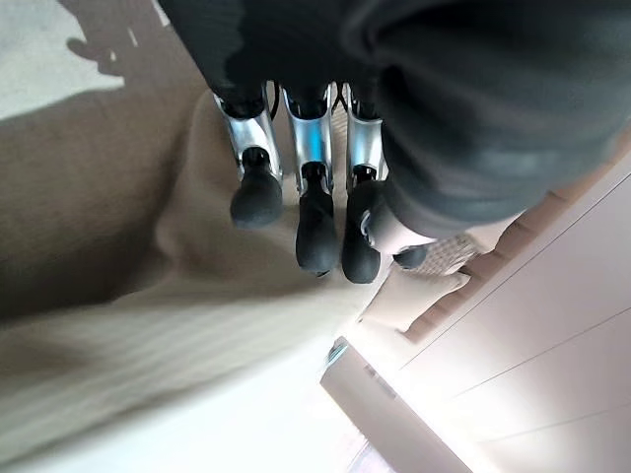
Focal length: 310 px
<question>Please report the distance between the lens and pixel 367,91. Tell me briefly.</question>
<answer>The z-distance from the camera to pixel 367,91 is 0.112 m.</answer>
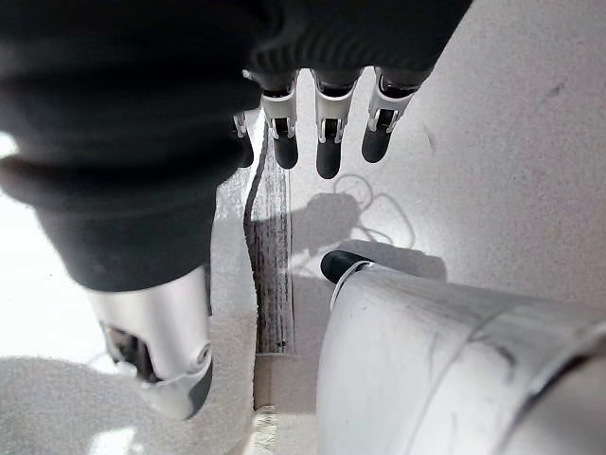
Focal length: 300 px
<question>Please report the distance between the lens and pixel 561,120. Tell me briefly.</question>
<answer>The z-distance from the camera to pixel 561,120 is 0.507 m.</answer>
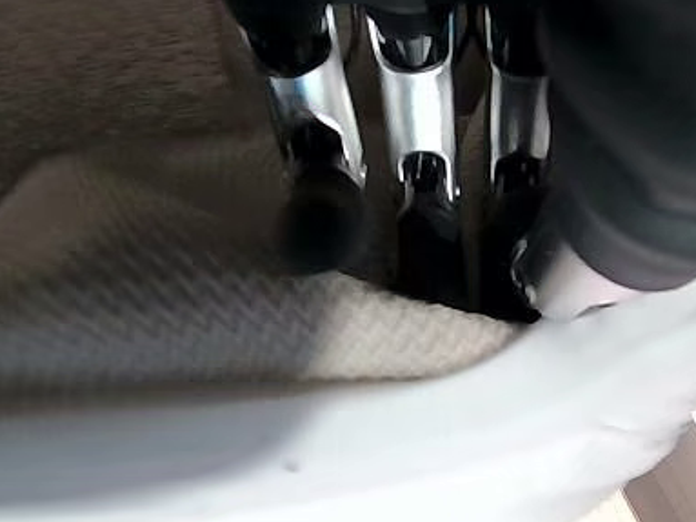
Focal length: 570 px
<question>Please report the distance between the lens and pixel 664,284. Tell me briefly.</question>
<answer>The z-distance from the camera to pixel 664,284 is 0.085 m.</answer>
